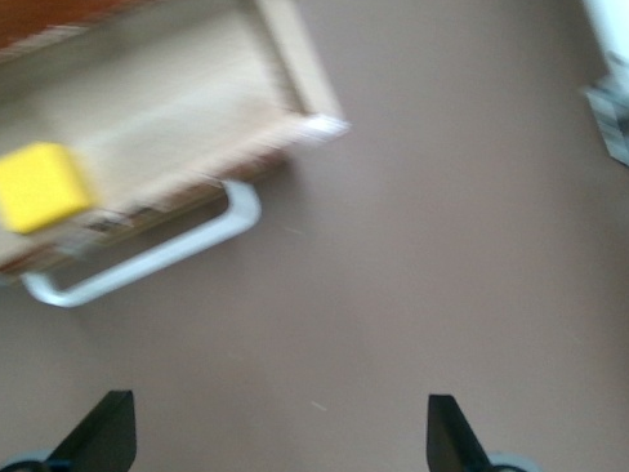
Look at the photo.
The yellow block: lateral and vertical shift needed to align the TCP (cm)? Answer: 18.9 cm left, then 6.6 cm up.
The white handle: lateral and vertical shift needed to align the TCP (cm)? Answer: 4.7 cm left, then 4.2 cm up.
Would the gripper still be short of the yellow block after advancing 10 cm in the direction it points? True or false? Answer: True.
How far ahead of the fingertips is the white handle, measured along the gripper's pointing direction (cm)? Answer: 23.6 cm.
